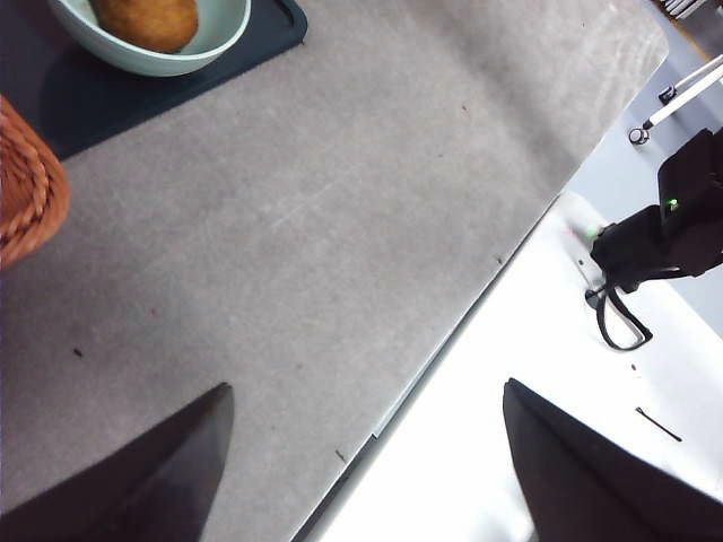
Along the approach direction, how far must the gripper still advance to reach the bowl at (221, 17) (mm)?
282
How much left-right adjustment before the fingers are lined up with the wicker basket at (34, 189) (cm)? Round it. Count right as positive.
-15
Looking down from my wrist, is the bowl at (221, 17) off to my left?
Yes.
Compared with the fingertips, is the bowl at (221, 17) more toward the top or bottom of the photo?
Top.
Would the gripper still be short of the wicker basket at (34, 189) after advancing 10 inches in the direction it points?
No.
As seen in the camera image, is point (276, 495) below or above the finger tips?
Below.
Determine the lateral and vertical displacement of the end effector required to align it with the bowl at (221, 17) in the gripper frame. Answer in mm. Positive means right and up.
[-101, 110]
